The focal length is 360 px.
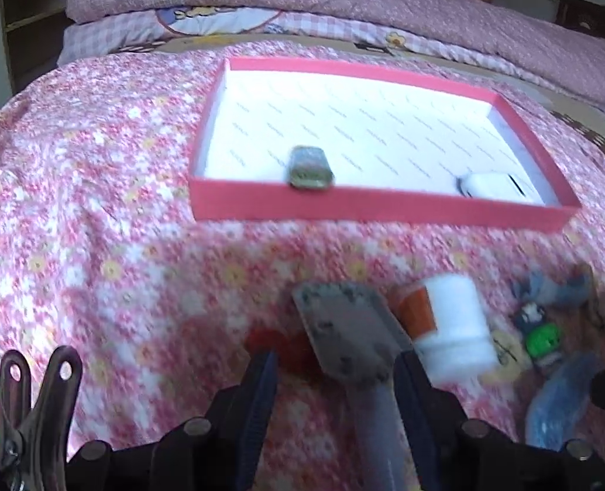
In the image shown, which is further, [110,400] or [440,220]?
[440,220]

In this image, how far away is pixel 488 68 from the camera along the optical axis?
75.4 centimetres

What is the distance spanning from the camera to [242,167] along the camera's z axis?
0.781 ft

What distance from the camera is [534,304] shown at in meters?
0.181

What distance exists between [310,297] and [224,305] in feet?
0.144

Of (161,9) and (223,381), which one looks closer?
(223,381)

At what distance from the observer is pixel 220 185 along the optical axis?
18.4 centimetres

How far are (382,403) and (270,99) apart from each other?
0.872 feet

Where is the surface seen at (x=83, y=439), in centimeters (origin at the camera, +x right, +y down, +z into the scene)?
(-8.9, 7.4, 10.7)

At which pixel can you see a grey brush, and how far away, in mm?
(355,365), 136 mm

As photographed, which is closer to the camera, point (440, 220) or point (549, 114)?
point (440, 220)

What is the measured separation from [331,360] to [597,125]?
932 millimetres

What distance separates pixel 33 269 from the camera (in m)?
0.167

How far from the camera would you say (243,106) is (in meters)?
0.289

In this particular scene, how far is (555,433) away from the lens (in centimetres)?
12.6

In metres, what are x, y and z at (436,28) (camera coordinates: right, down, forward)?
(0.299, -0.513, 0.684)

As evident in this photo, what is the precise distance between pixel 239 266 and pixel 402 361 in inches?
4.39

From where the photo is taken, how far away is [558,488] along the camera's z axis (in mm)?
47
